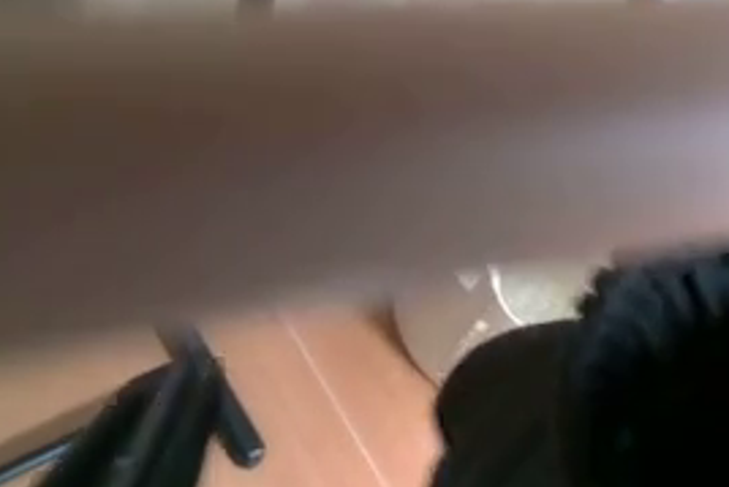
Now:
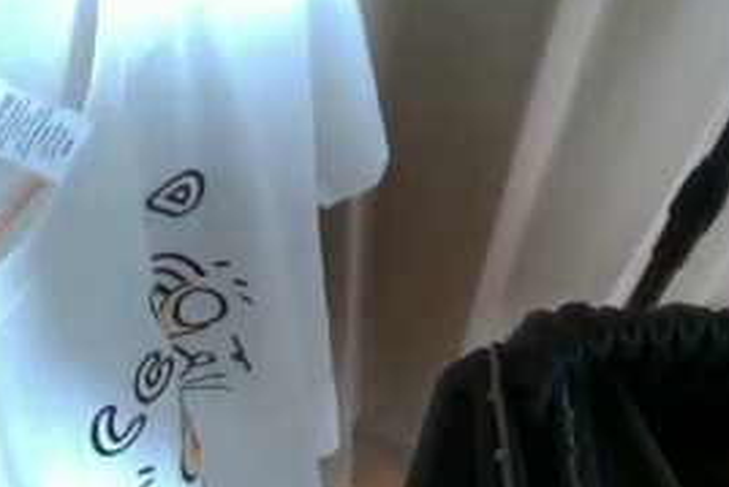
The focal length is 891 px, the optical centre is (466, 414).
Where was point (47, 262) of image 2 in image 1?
out of view
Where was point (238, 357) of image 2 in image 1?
out of view
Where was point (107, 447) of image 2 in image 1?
out of view
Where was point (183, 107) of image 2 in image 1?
out of view
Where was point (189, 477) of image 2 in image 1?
out of view
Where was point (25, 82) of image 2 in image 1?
out of view
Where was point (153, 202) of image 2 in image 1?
out of view
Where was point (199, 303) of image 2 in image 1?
out of view
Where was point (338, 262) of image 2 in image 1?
out of view
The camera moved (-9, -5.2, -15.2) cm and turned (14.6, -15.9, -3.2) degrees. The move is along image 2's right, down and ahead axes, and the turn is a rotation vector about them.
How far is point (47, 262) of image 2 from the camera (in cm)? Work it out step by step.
In image 1: out of view, so can't triangulate
Estimated depth ≈ 34.1 cm
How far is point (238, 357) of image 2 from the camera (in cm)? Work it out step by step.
In image 1: out of view, so can't triangulate
Estimated depth ≈ 63.3 cm
